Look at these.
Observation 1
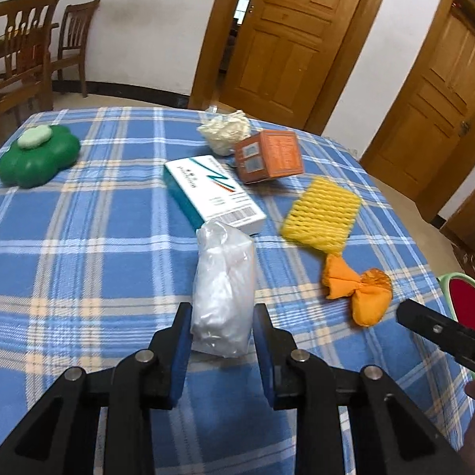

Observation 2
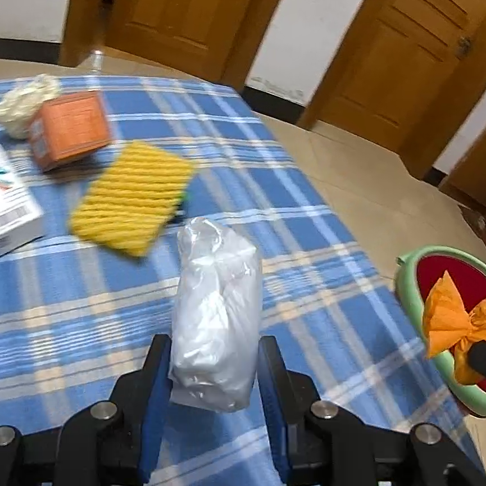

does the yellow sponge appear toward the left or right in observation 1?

Right.

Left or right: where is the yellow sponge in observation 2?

Left.

